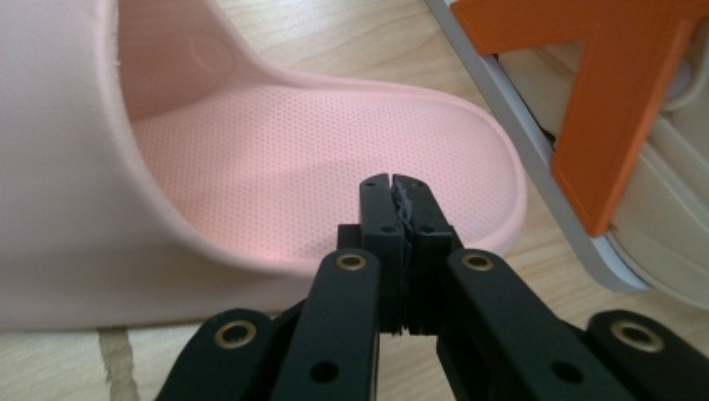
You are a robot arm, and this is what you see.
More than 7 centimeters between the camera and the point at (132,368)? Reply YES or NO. YES
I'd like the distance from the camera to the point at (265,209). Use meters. 0.137 meters
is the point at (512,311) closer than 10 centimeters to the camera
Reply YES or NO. YES
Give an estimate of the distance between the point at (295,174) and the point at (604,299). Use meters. 0.153 meters
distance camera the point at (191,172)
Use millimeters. 139 millimeters
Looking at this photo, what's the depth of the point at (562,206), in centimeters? 17.3 centimeters
